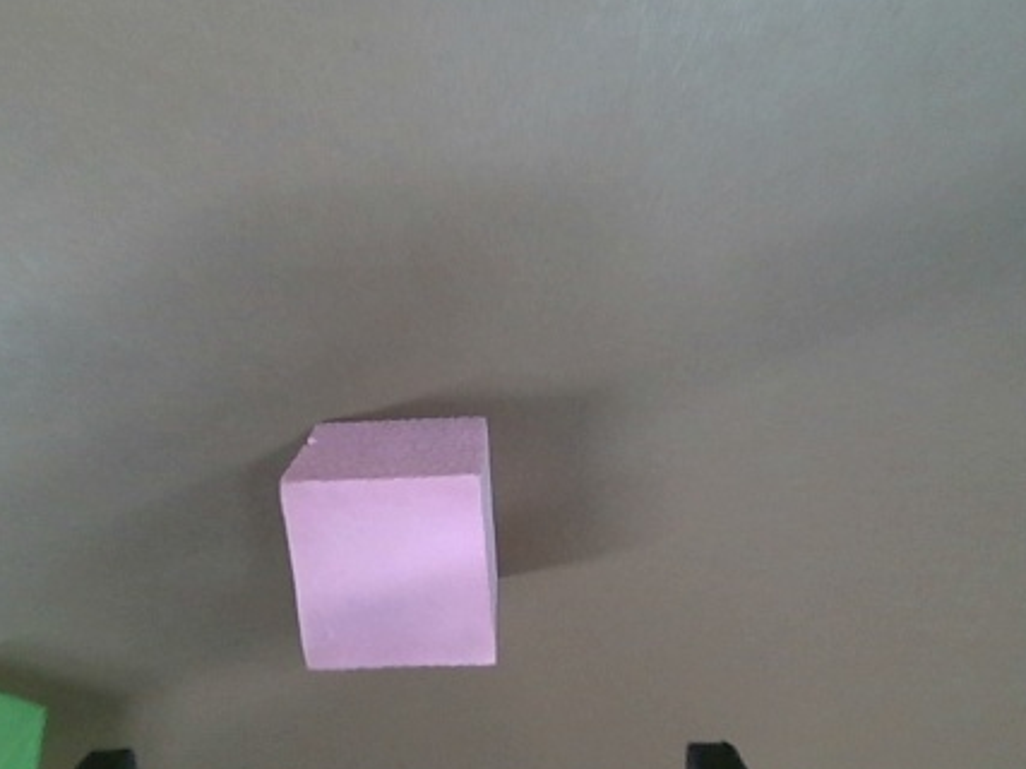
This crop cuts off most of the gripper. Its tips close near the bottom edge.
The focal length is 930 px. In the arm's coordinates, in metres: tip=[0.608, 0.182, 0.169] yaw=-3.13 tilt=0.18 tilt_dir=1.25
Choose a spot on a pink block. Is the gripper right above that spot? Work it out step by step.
Pink block: at (388, 498)
Where the gripper would land: (457, 518)
Gap right in the picture ≈ -0.020 m
Gap up in the picture ≈ 0.005 m
Picture right, in the arm's axes = (cos(yaw), sin(yaw)) = (cos(-3.13), sin(-3.13)) = (-1.000, -0.012)
Picture up, in the arm's axes = (-sin(yaw), cos(yaw)) = (0.012, -1.000)
Move = gap right × picture right + gap up × picture up = -0.020 × (-1.000, -0.012) + 0.005 × (0.012, -1.000) = (0.020, -0.005) m
New position = tip + move = (0.608, 0.182) + (0.020, -0.005) = (0.628, 0.177) m
Length of the move = √(0.020² + (-0.005)²) = 0.021 m
Lined up (within 0.02 m)? 0.021 ≥ 0.02, so no
